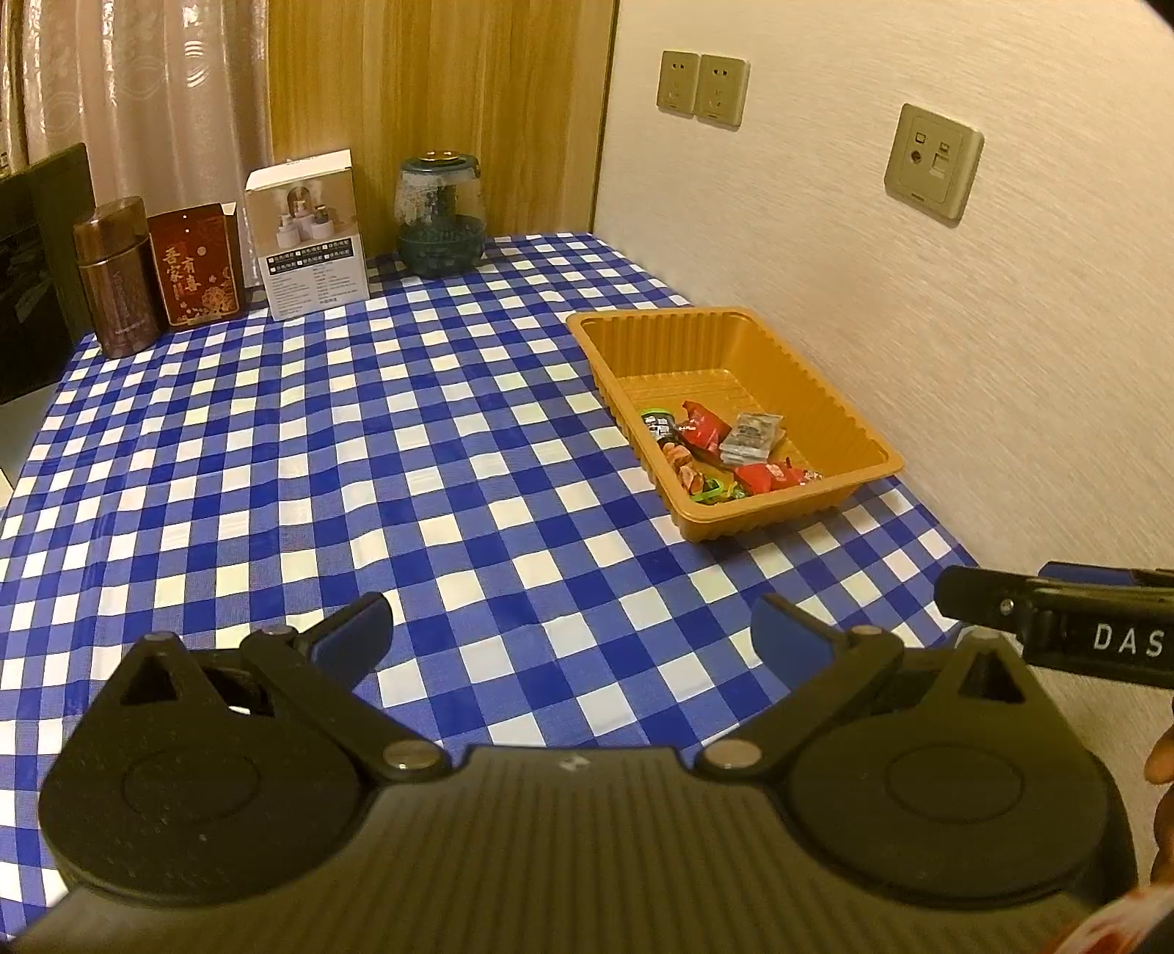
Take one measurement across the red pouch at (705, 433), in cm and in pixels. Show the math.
Physical span ≈ 4.2 cm
Edge pixels: (678, 425), (724, 439)
Span in pixels = √((724 - 678)² + (439 - 425)²) = 48 px
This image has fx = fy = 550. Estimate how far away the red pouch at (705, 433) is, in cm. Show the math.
Distance = focal length · physical span / span in pixels = 550 · 4.2 / 48 = 48.1 cm
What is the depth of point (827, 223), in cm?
47.2
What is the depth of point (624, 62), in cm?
66.9
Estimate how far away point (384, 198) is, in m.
0.700
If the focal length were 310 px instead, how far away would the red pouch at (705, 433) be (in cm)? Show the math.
Distance = focal length · physical span / span in pixels = 310 · 4.2 / 48 = 27.1 cm
